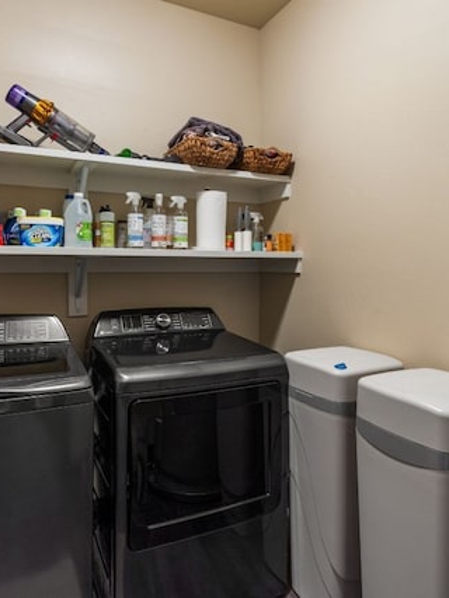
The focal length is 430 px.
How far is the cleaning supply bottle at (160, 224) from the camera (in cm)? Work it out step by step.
Endpoints: (159, 193), (158, 248)
Real span ≈ 24.3 cm
Apparent span = √((159 - 158)² + (248 - 193)²) = 55 px
Depth = focal length · real span / apparent span = 430 · 24.3 / 55 = 190.0 cm
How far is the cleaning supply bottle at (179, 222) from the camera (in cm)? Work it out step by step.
Endpoints: (179, 195), (179, 249)
Real span ≈ 24.2 cm
Apparent span = 249 - 195 = 54 px
Depth = focal length · real span / apparent span = 430 · 24.2 / 54 = 192.7 cm
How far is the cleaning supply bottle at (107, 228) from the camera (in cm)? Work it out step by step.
Endpoints: (106, 204), (106, 247)
Real span ≈ 18.6 cm
Apparent span = 247 - 204 = 43 px
Depth = focal length · real span / apparent span = 430 · 18.6 / 43 = 186.0 cm
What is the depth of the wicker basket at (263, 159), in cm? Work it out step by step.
Endpoints: (240, 158), (294, 163)
Real span ≈ 25.7 cm
Apparent span = √((294 - 240)² + (163 - 158)²) = 54 px
Depth = focal length · real span / apparent span = 430 · 25.7 / 54 = 204.6 cm
